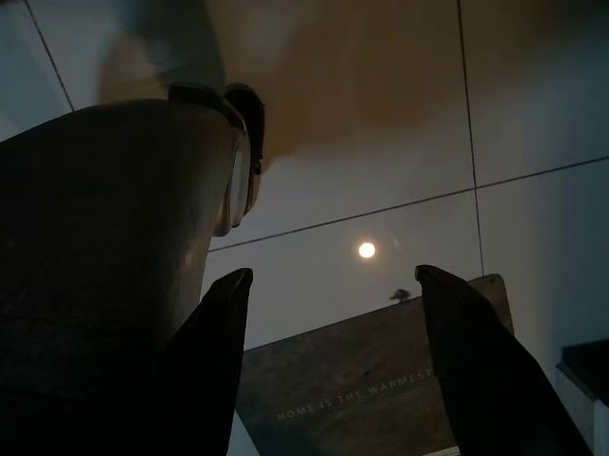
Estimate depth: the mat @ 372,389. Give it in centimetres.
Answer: About 73.8 centimeters.
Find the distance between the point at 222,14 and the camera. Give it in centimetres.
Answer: About 51.5 centimeters.
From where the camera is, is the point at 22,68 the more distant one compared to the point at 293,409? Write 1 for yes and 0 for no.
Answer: 0
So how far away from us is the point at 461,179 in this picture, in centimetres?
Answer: About 60.8 centimeters.
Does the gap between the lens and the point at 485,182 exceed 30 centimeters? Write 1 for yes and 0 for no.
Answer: 1
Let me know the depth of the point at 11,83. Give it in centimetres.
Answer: About 53.5 centimeters.
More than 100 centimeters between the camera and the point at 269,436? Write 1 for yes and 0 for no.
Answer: 0
